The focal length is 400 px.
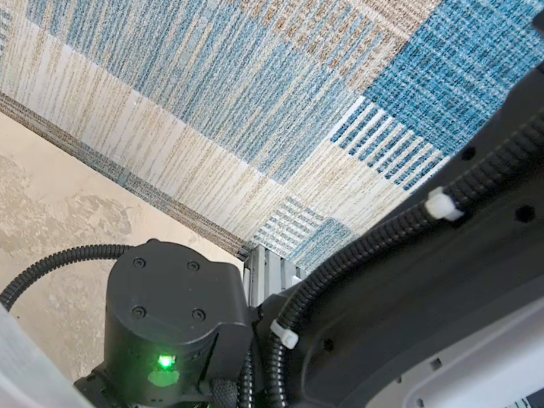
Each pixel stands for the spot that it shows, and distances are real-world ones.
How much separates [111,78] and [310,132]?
26.6cm

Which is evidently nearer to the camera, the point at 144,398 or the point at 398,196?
the point at 144,398

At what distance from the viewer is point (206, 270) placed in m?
0.192

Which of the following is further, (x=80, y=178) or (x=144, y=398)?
(x=80, y=178)

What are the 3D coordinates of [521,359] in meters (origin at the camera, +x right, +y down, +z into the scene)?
(0.106, 0.066, 0.207)

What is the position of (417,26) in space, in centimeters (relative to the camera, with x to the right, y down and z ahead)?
(14.3, -17.3, 48.9)

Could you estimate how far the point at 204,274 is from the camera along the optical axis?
0.625ft

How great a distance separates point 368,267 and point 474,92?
1.347 feet

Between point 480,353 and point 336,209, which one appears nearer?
point 480,353

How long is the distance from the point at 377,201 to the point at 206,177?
0.235 meters

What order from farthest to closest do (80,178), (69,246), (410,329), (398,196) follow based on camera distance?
(398,196), (80,178), (69,246), (410,329)

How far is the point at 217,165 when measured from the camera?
0.562 meters

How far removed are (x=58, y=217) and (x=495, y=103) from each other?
0.509 meters

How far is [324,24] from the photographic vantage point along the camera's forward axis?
48.1 cm

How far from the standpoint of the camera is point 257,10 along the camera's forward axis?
471 millimetres

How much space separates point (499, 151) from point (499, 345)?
0.301 feet

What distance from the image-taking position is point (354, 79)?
1.678ft

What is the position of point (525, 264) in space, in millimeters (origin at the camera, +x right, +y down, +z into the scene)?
(81, 20, 157)

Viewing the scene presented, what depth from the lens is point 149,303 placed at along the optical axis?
16.9 centimetres

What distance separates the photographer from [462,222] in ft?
0.558

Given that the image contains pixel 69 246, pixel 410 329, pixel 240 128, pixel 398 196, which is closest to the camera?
pixel 410 329

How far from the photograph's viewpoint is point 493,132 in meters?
0.168
